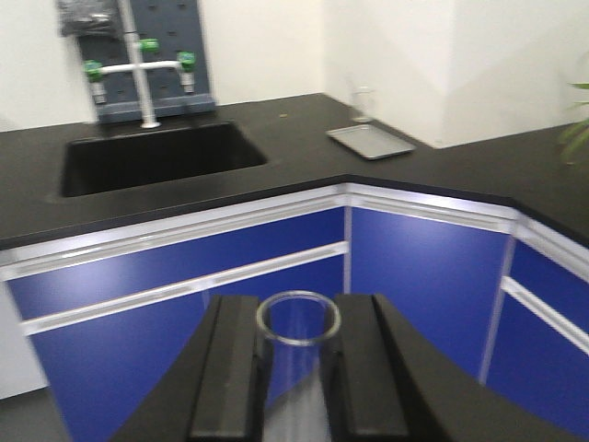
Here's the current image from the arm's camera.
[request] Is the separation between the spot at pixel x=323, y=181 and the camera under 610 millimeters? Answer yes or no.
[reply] No
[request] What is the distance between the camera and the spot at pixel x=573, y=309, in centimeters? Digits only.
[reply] 90.1
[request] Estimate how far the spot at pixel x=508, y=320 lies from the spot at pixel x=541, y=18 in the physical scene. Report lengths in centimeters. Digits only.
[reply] 75.4
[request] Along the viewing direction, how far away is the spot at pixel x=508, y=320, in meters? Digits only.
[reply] 1.078
